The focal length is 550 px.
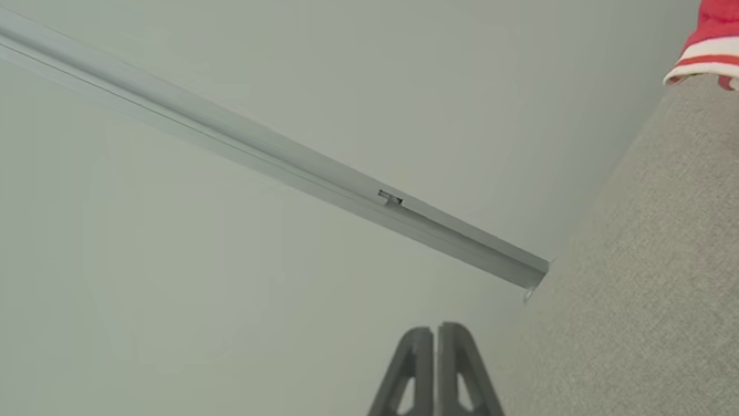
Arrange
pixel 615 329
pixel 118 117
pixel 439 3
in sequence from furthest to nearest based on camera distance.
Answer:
pixel 118 117 → pixel 439 3 → pixel 615 329

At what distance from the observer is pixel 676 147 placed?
343 millimetres

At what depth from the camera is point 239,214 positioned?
796mm

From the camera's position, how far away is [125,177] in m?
0.797

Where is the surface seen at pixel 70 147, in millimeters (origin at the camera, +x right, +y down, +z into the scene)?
(-402, -77, 792)

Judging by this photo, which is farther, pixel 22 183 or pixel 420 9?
pixel 22 183

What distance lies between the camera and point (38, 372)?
0.927 meters

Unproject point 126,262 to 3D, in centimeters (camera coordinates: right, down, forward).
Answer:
(-35.9, 8.4, 84.1)

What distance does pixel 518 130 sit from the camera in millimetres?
696

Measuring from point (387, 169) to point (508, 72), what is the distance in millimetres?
193

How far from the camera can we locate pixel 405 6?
0.669 m

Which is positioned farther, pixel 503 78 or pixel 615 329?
pixel 503 78

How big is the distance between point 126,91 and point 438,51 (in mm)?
398

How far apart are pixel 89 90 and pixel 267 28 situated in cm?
25.0

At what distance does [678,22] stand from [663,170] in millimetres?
381

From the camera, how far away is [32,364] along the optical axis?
923 millimetres

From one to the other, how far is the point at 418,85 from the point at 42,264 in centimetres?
61.9

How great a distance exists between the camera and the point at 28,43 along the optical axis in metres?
0.746

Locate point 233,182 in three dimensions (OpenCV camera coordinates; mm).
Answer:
(-185, -32, 781)

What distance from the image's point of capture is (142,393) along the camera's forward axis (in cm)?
91.9

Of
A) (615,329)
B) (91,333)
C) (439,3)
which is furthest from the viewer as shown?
(91,333)

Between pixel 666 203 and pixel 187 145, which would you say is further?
pixel 187 145

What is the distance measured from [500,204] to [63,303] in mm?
683
